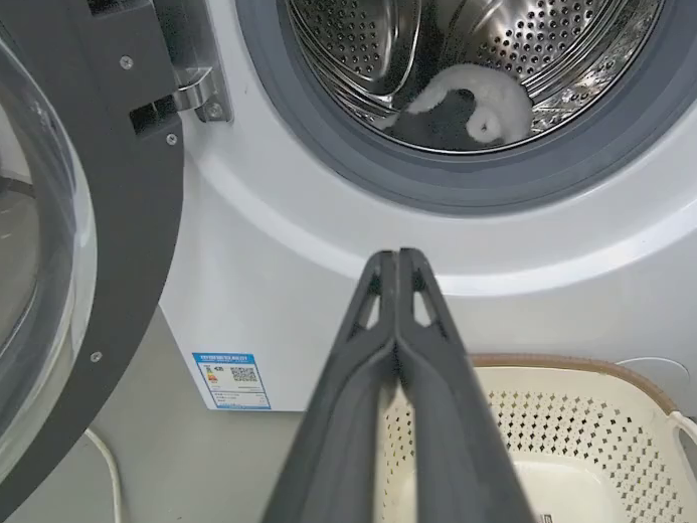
What's the range from the camera to the drum located at (550, 1)? Report lengths in centimeters. around 61.9 centimetres
closest to cam between pixel (628, 186) and pixel (179, 262)? pixel (628, 186)
pixel (580, 449) or pixel (142, 314) nearer to camera pixel (142, 314)
Can you tell if pixel (466, 143) is more than 40 centimetres away from the camera? (Y/N) Y
Which one is less deep in the scene, pixel (669, 126) or pixel (311, 338)? pixel (669, 126)
